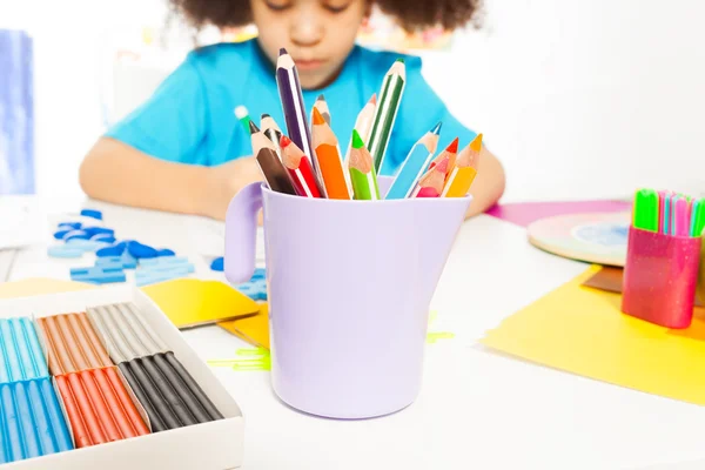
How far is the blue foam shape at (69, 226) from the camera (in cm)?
60.4
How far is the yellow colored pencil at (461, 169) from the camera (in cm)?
27.2
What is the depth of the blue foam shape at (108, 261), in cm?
49.5
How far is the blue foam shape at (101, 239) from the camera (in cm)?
56.5
